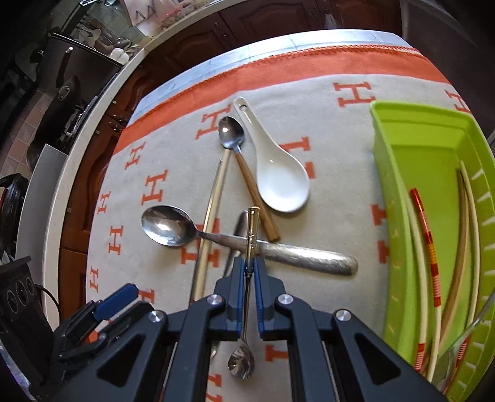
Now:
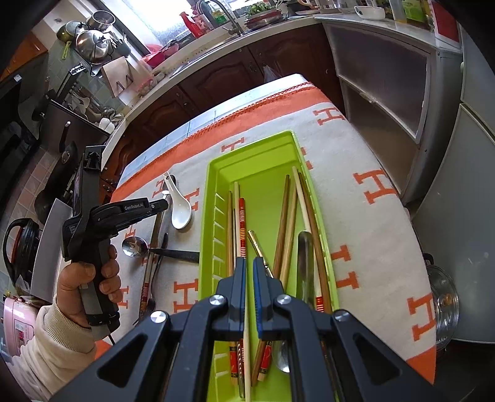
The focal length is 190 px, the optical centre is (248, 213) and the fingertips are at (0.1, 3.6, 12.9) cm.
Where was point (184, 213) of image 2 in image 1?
[285, 179]
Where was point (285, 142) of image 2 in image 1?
[457, 125]
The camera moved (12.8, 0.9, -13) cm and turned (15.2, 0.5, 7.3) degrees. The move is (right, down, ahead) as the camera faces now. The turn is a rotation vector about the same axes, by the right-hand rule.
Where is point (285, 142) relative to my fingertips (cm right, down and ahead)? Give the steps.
Same point in image 1: (457, 125)
Lens distortion: too large to triangulate
Estimated depth ~ 21.9 cm
Right of the camera ~ 4.6 cm
Down from the camera ~ -8.7 cm
Offset = (right, down, depth) - fingertips = (4.6, -8.7, 21.9) - (0.1, 3.6, 12.9) = (4.5, -12.3, 9.0) cm
Would closing now pinch that exact spot? no
